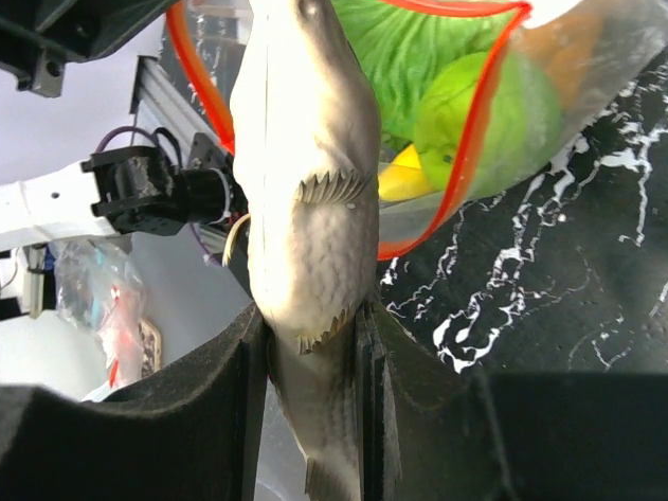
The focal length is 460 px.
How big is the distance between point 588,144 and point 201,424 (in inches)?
10.50

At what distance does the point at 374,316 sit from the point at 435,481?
0.219ft

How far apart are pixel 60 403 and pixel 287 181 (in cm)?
8.2

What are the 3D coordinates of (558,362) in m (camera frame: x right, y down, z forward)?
(0.141, 0.071, 0.285)

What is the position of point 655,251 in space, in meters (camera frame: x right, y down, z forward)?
(0.172, 0.001, 0.241)

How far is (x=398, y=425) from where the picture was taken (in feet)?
0.25

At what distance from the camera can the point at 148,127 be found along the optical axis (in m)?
0.71

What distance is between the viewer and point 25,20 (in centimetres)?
16.8

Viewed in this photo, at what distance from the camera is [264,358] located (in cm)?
13.3

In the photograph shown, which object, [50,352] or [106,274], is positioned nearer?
[106,274]

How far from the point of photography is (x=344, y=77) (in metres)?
0.12

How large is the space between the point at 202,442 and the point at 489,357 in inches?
11.18

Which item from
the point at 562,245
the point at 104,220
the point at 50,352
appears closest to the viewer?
the point at 562,245

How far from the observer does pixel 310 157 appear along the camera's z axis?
11.3 centimetres

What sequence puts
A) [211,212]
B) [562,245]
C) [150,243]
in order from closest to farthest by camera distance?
[562,245], [211,212], [150,243]

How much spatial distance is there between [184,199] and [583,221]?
378mm

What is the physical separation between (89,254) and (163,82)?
0.38 metres

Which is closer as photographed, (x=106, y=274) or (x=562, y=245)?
(x=562, y=245)

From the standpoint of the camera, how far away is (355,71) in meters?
0.12

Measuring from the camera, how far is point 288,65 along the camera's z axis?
0.11 meters

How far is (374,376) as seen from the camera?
0.345 feet

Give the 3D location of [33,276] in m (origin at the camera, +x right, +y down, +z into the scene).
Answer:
(-0.829, 0.073, 1.266)

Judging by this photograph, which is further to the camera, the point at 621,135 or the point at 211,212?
the point at 211,212
